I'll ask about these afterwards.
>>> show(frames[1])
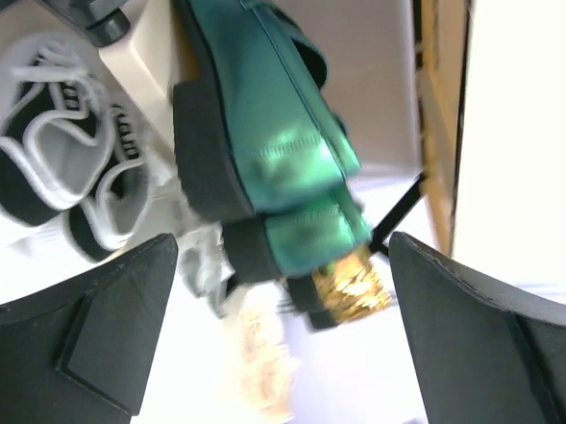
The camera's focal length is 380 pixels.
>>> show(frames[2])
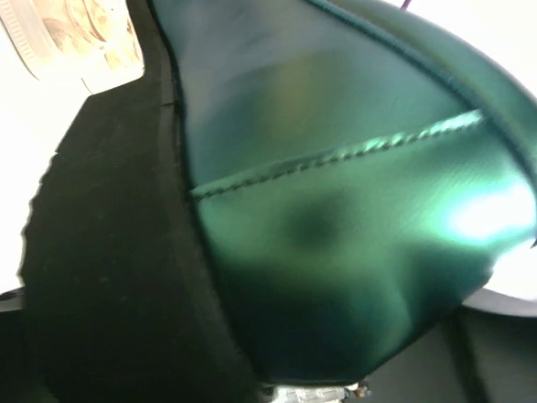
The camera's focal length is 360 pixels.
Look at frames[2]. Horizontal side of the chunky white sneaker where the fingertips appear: right
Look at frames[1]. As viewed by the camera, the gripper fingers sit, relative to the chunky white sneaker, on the right.
